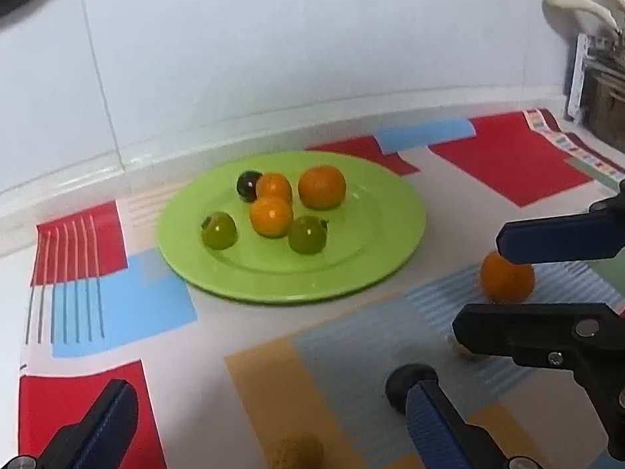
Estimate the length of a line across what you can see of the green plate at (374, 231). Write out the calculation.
Real span ≈ 21.5 cm
Edge pixels: (158, 227), (424, 227)
Span in the image = 424 - 158 = 266 px
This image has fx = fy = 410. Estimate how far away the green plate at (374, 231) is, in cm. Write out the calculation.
Depth = focal length · real span / span in the image = 410 · 21.5 / 266 = 33.1 cm
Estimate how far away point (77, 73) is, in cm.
31.4
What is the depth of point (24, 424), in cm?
19.6
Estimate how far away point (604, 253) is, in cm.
12.1
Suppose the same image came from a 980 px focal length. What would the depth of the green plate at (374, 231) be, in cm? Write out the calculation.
Depth = focal length · real span / span in the image = 980 · 21.5 / 266 = 79.2 cm
